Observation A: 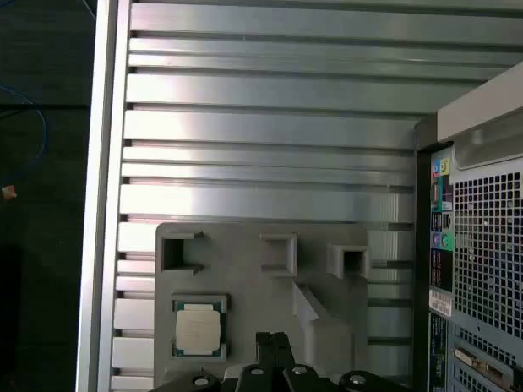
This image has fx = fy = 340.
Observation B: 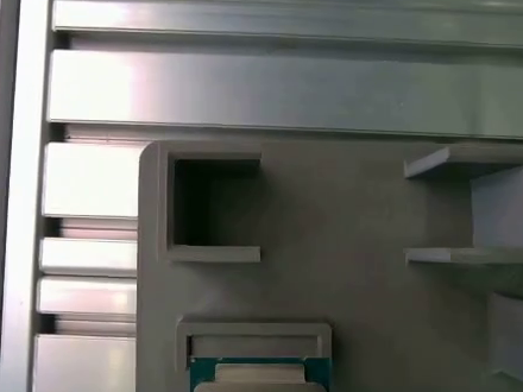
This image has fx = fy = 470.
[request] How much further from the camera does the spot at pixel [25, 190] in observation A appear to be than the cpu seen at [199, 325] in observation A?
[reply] around 0.882 m
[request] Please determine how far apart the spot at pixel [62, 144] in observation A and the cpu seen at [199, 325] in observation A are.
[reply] around 1.161 m
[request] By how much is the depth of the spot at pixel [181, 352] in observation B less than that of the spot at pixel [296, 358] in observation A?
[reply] 0.163 m
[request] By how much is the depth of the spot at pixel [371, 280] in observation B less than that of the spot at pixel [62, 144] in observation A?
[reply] 1.026 m
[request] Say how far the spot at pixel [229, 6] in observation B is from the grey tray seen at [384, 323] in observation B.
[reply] around 0.147 m
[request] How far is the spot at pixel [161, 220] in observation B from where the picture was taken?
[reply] around 0.147 m
